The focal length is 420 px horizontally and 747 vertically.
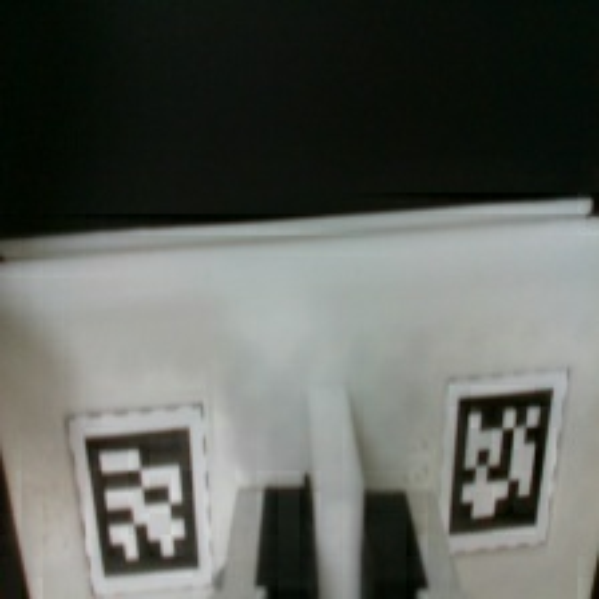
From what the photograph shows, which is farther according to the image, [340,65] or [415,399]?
[415,399]

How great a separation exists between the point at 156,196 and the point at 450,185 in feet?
0.219

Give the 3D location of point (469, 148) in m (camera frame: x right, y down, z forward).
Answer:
(0.038, -0.019, 0.096)

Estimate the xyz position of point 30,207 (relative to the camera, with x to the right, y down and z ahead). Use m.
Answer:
(-0.061, -0.011, 0.095)

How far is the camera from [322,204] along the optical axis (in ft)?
0.320

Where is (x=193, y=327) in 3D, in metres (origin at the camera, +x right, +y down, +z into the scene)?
(-0.027, 0.005, 0.104)

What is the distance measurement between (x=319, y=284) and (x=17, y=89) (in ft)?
0.224

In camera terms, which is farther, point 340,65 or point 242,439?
point 242,439

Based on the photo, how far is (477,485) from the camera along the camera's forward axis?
11.9 centimetres

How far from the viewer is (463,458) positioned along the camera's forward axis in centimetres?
11.6

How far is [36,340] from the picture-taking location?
0.101 metres

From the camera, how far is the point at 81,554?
114 mm

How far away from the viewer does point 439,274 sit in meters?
0.105

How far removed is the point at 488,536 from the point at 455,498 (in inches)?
0.51

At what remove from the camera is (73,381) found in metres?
0.104

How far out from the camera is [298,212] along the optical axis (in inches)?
3.87

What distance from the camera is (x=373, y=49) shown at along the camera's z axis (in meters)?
0.089

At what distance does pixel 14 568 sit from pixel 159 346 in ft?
0.178

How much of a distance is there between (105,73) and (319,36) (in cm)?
4.4

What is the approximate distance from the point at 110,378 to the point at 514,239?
0.333ft
